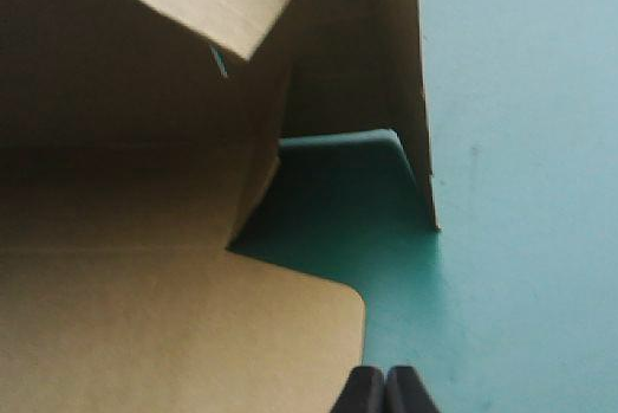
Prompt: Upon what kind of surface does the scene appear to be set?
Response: A plain teal surface

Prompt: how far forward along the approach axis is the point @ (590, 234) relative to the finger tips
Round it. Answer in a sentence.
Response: Projected onto the approach axis, the distance from the fingertips to the point @ (590, 234) comes to 24 centimeters.

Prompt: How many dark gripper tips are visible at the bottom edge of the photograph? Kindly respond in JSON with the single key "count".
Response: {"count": 2}

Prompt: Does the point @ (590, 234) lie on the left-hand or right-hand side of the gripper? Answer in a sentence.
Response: Aligning the TCP with the point @ (590, 234) requires a shift to the right.

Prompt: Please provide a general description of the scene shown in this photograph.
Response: Brown cardboard with open flaps, apparently part of a box, occupies the left and upper portions of the view. It rests on a plain teal surface, onto which it casts a dark shadow. The dark tips of a gripper are visible at the bottom edge.

